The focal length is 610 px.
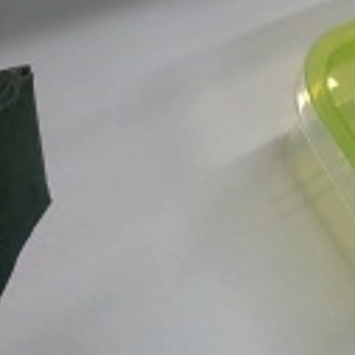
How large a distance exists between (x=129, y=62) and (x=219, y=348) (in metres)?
0.101

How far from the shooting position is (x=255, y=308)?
0.195 metres

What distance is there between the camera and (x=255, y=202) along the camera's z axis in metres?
0.210

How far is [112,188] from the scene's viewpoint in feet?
0.651

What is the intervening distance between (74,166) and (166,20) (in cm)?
7.0

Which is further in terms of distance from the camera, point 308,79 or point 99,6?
point 99,6

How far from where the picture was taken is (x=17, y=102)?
3.84 inches

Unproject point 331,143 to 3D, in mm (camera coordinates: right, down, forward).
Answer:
(44, -10, 170)

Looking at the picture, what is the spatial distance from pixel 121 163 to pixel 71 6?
6.3cm

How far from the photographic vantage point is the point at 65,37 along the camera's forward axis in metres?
0.214

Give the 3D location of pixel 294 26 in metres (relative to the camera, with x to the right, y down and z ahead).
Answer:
(0.048, -0.062, 0.244)

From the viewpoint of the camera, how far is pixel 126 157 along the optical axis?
0.203 meters

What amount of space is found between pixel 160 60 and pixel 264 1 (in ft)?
0.186

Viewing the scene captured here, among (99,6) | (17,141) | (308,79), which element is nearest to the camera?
(17,141)

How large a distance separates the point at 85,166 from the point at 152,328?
0.055 m

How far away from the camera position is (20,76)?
0.335 ft

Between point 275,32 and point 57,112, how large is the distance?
95mm

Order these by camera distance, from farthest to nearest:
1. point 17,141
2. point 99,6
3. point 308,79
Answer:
point 99,6, point 308,79, point 17,141

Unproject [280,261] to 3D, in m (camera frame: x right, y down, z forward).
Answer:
(0.035, 0.028, 0.204)

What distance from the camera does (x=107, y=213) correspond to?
19.5 centimetres

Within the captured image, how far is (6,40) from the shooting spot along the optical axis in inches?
8.18

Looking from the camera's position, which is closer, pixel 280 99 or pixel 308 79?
pixel 308 79
